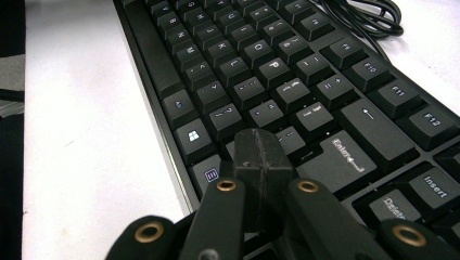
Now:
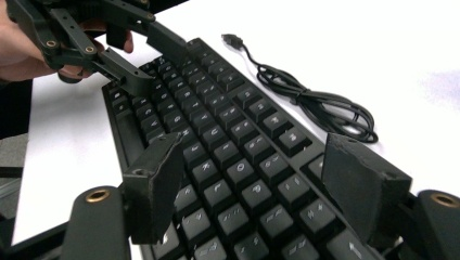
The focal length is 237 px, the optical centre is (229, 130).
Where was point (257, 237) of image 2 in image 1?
[273, 103]
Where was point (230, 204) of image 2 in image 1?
[246, 76]
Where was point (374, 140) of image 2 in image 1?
[400, 33]
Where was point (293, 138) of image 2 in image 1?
[315, 22]
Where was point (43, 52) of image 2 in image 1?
out of view
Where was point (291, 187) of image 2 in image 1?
[310, 64]
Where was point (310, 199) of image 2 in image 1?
[328, 75]
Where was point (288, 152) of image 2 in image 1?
[308, 36]
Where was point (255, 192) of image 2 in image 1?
[272, 67]
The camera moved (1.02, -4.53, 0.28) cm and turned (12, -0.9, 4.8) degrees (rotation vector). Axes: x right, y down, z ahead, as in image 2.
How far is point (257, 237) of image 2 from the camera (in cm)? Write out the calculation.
Same point in image 1: (273, 103)
Lens distortion: small
Without the rotation = (273, 103) rotated by (-12, 0.9, -4.8) degrees = (276, 149)
Shift in y = 149 - 237 = -88 px
Pixels from centre = 149 - 130 = 19 px
Depth = (focal length · move down - pixels from centre · move ahead) / shift = (237 · (-4.53) - 19 · 0.28) / (-88) = (-1073.61 - 5.32) / (-88) = -1078.93 / (-88) = 12.3 cm
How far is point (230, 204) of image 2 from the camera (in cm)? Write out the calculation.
Same point in image 1: (246, 76)
Lens distortion: small
Without the rotation = (246, 76) rotated by (-12, 0.9, -4.8) degrees = (247, 125)
Shift in y = 125 - 204 = -79 px
Pixels from centre = 125 - 130 = -5 px
Depth = (focal length · move down - pixels from centre · move ahead) / shift = (237 · (-4.53) - (-5) · 0.28) / (-79) = (-1073.61 - (-1.4)) / (-79) = -1072.21 / (-79) = 13.6 cm
